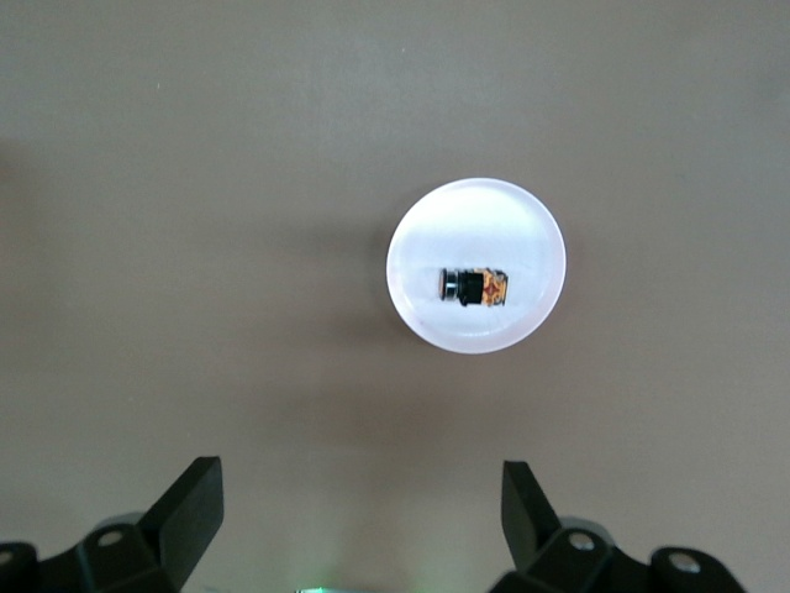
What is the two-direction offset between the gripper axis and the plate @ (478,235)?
The sideways and vertical offset from the gripper's axis to the plate @ (478,235) is 0.098 m to the right and 0.086 m up.
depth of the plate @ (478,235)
From the lens, the plate @ (478,235) is about 0.503 m away.
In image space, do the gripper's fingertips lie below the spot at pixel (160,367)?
Yes.
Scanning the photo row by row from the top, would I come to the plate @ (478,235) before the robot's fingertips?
Yes.
